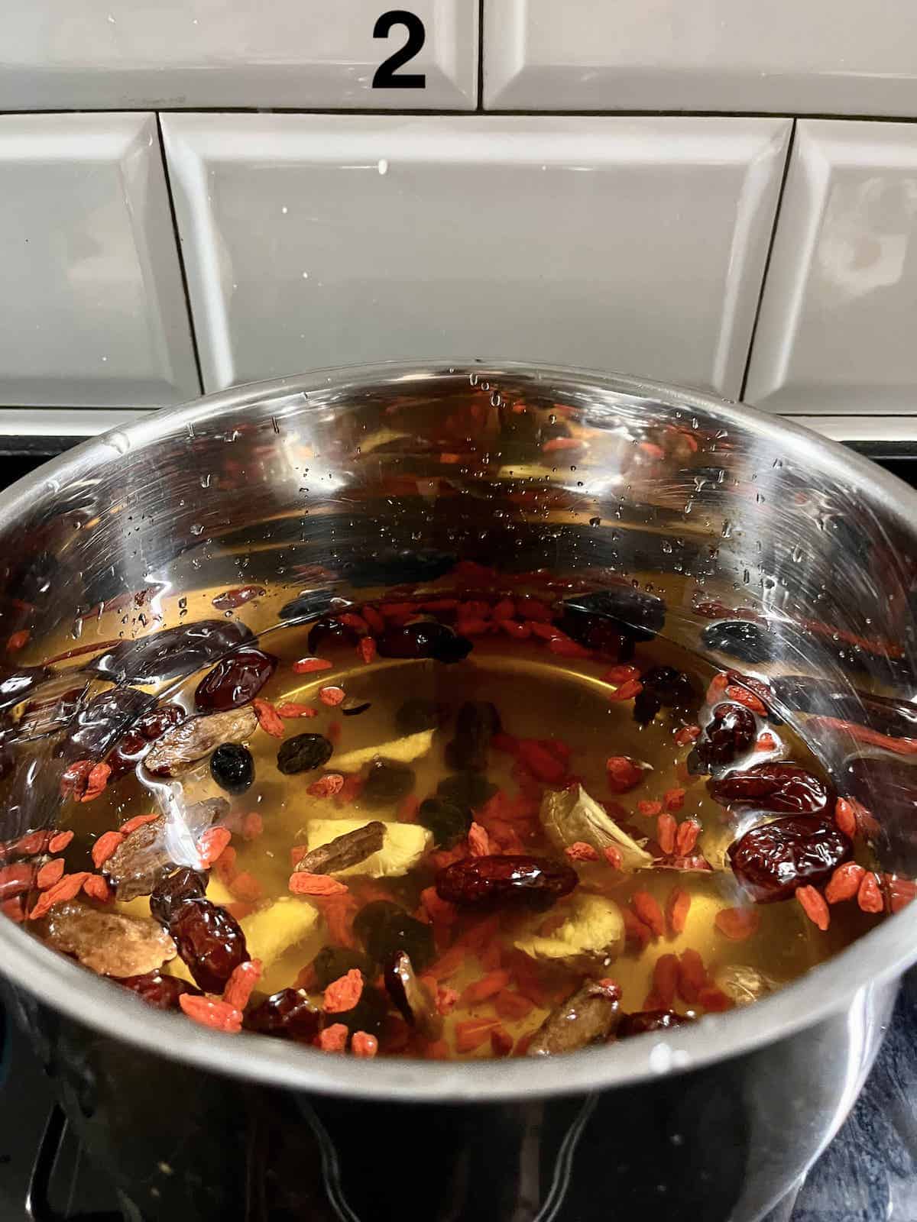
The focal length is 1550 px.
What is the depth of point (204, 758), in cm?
45.4
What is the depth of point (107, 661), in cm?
46.0
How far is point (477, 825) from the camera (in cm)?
43.0
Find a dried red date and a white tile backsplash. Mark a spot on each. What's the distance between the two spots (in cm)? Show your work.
Dried red date: at (505, 881), depth ~ 40.4 cm
White tile backsplash: at (476, 241), depth ~ 46.7 cm
Offset in the image plane ~ 18.2 cm
Depth offset = 46.7 - 40.4 = 6.3 cm
Total distance = sqrt(offset in the image plane**2 + depth offset**2) = sqrt(18.2**2 + 6.3**2) = 19.3 cm
